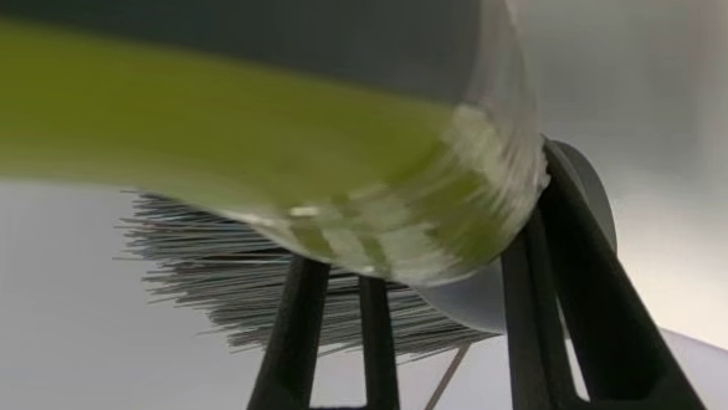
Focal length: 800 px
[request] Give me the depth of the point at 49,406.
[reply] Maybe 0.397 m.
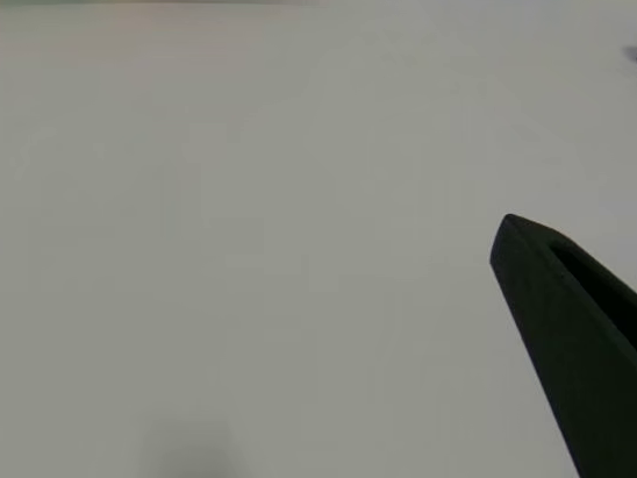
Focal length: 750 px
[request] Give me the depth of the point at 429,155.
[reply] Maybe 0.330 m.
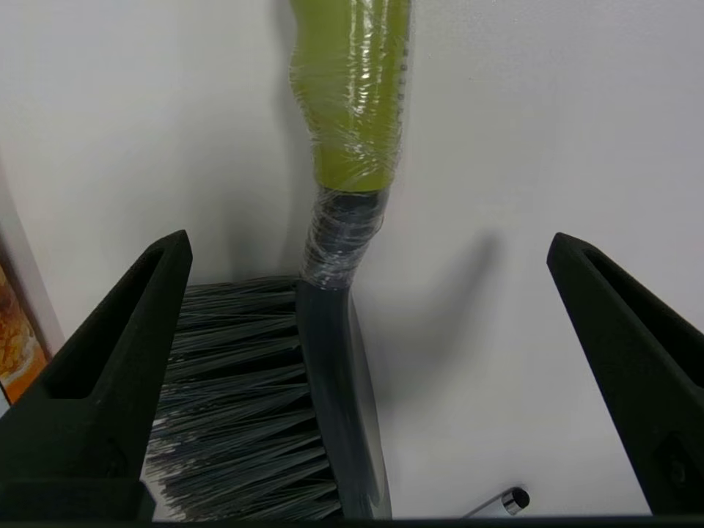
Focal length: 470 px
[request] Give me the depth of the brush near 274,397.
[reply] Maybe 0.146 m.
